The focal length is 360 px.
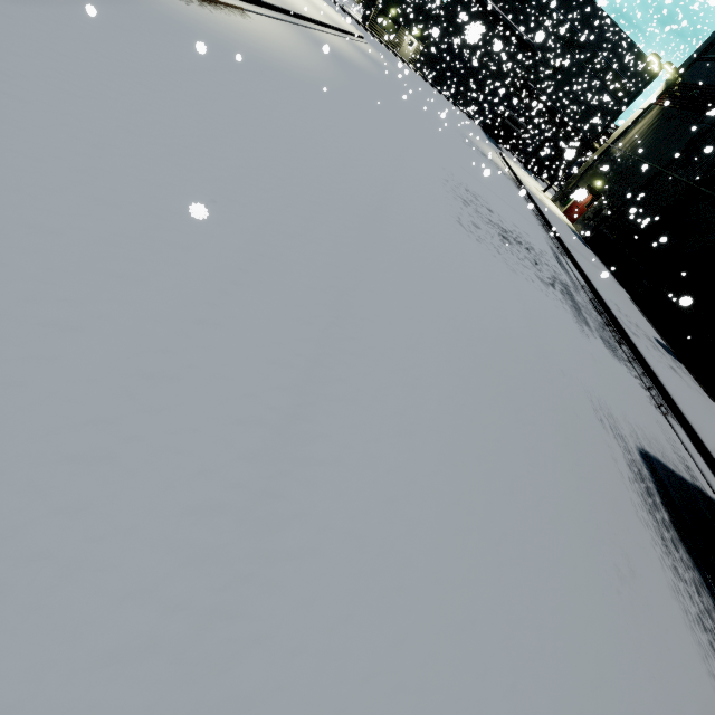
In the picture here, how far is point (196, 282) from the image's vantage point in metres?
3.04

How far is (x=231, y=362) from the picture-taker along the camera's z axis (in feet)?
8.89

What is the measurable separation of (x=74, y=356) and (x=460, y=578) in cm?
297

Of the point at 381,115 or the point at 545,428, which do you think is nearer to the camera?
the point at 545,428

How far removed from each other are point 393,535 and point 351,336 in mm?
1922

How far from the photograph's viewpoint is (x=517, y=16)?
41.2 metres

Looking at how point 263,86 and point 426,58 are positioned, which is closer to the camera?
point 263,86

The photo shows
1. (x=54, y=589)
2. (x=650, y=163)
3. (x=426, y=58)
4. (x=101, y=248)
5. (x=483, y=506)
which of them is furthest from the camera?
(x=426, y=58)

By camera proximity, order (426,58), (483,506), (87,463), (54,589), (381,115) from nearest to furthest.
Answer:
(54,589), (87,463), (483,506), (381,115), (426,58)

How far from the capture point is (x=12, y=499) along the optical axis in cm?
161

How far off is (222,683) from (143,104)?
18.8 ft

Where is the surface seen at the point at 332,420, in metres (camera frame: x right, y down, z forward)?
(-0.20, 0.51, 2.90)

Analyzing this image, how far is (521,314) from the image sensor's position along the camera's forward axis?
7.28 metres

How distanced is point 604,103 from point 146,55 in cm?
5861

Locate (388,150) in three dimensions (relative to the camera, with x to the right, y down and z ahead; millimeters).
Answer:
(861, -5810, 10023)

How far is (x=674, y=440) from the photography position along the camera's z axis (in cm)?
764

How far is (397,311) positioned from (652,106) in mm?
32402

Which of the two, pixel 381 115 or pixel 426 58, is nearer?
pixel 381 115

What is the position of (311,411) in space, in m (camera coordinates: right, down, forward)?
(-0.37, 0.43, 2.83)

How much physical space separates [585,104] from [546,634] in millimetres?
60626

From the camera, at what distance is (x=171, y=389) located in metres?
2.33

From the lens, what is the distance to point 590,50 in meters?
41.8

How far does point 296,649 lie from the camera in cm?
184
